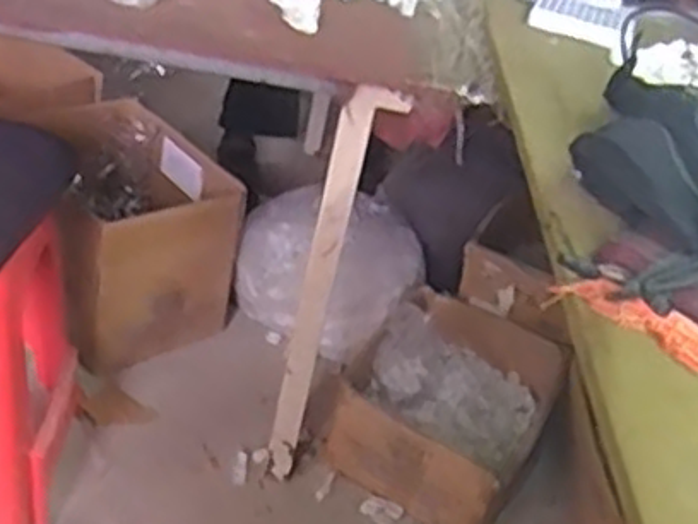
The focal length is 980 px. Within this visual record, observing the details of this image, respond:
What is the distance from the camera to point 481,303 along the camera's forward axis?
5.686 feet

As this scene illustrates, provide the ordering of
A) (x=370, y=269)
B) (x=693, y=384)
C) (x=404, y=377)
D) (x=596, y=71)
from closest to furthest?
(x=693, y=384) < (x=596, y=71) < (x=404, y=377) < (x=370, y=269)

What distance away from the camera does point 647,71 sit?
110.4 centimetres

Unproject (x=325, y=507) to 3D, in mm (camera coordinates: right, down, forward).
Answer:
(-36, 378, 1502)

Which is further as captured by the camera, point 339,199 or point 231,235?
point 231,235

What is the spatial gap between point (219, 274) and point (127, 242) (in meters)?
0.237

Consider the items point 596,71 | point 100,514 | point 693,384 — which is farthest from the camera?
point 100,514

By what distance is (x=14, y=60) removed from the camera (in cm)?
178.0

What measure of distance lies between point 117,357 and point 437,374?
0.533 m

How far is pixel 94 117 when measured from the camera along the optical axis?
1.852m

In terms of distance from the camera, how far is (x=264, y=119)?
7.328 ft

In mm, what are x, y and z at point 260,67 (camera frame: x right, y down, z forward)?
(-107, -235, 1177)

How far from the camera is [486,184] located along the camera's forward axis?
5.868ft

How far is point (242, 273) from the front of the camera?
1706mm

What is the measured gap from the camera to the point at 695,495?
55.9 centimetres

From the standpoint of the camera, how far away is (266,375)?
1.708 meters

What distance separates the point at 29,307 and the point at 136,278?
0.274 m

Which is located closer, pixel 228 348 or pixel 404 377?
pixel 404 377

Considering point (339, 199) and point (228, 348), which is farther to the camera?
point (228, 348)

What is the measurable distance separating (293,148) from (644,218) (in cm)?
155.2

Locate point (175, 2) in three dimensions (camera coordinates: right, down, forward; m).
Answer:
(-0.216, -0.322, 1.209)

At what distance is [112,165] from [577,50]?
941mm

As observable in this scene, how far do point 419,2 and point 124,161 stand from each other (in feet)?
2.316
